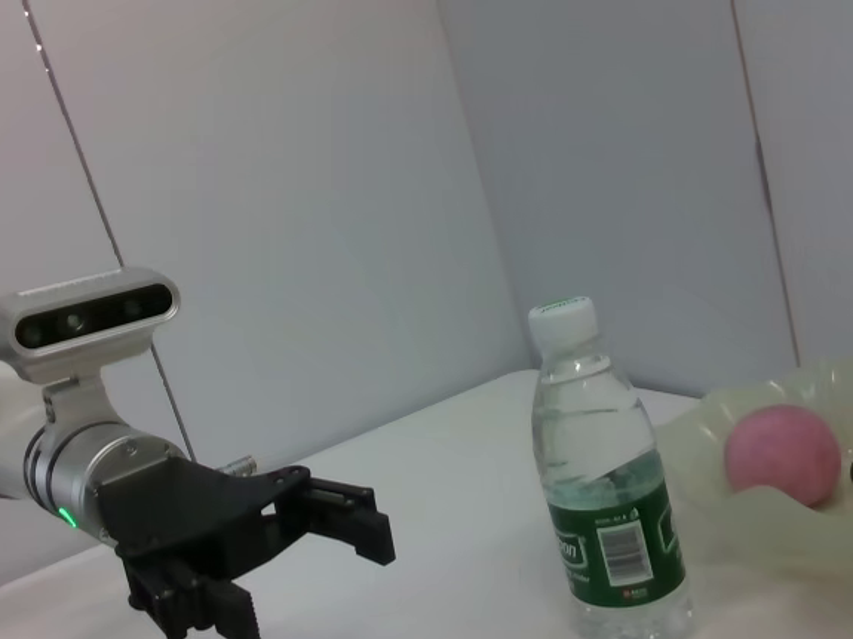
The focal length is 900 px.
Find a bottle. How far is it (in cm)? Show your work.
Location: (594, 436)
Opposite edges: (543, 490), (661, 462)
Size in the image = sqrt((661 - 543)**2 + (490 - 462)**2) = 121 px
Physical size ~ 5.9 cm
Depth = focal length * physical size / size in the image = 900 * 5.9 / 121 = 43.9 cm
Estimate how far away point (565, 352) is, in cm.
42.7
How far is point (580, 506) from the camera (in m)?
0.44
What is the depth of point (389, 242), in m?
0.94
